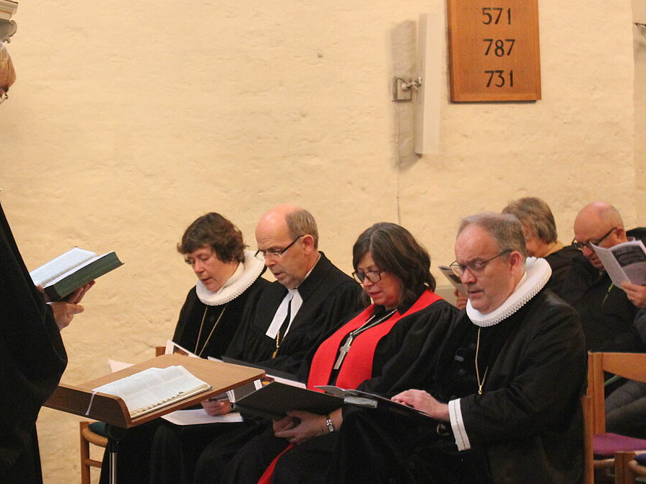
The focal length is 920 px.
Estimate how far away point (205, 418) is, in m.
4.15
